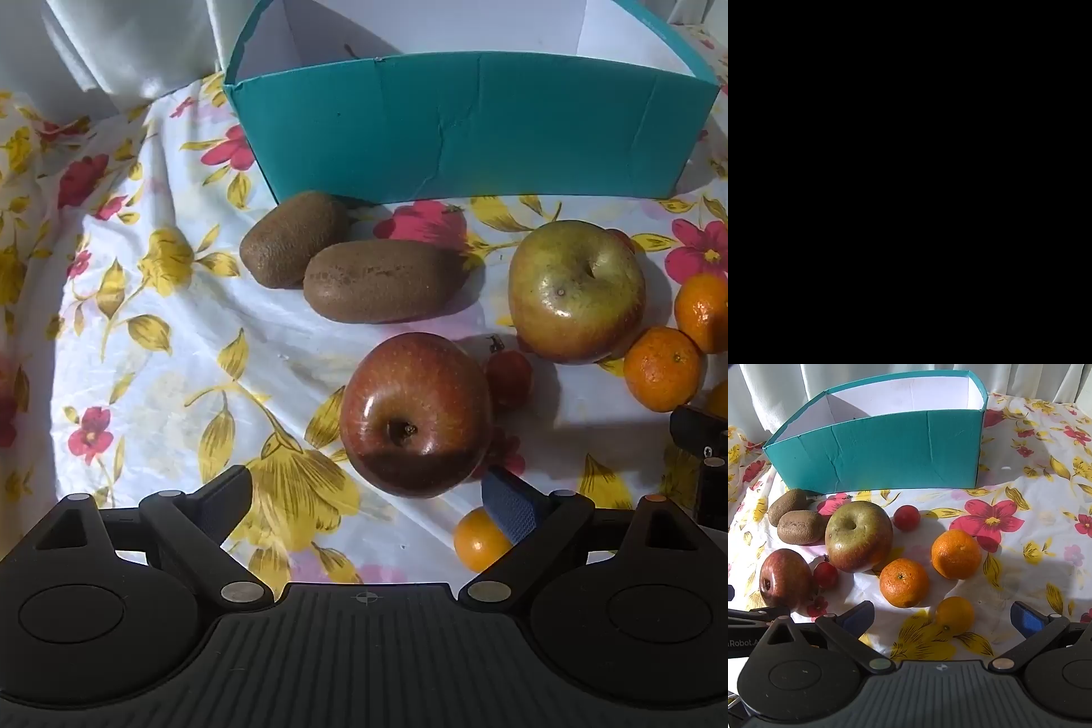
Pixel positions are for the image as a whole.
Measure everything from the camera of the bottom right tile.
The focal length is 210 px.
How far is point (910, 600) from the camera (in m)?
0.170
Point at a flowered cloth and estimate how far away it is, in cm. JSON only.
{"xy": [1065, 538], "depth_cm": 22.1}
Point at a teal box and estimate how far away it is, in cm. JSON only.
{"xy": [883, 457], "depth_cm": 21.3}
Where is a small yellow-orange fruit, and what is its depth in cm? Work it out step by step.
Position in the image: (956, 614)
Opposite edges: (934, 616), (974, 616)
Span in the image = 974 - 934 = 40 px
Real span ≈ 3.3 cm
Depth = focal length × real span / span in the image = 210 × 3.3 / 40 = 17.3 cm
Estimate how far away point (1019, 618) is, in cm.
12.4
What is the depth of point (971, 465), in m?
0.222
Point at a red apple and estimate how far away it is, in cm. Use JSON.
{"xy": [785, 578], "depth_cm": 15.4}
